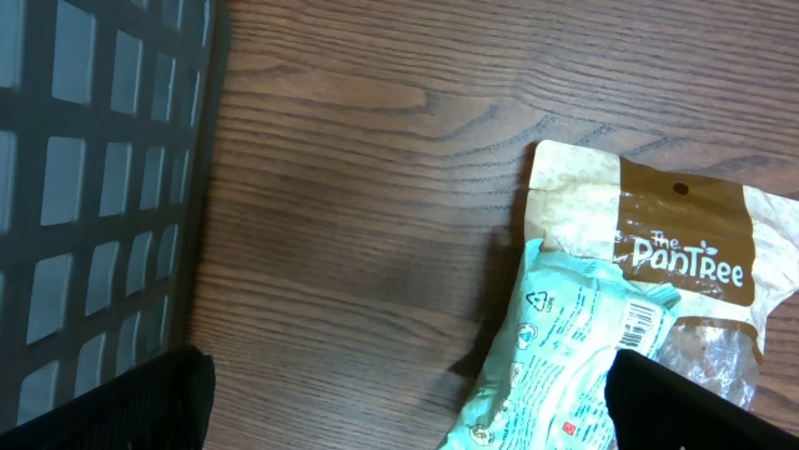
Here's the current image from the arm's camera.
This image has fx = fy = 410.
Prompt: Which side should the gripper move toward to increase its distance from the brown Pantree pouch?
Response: Left

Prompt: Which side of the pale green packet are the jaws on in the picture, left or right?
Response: Left

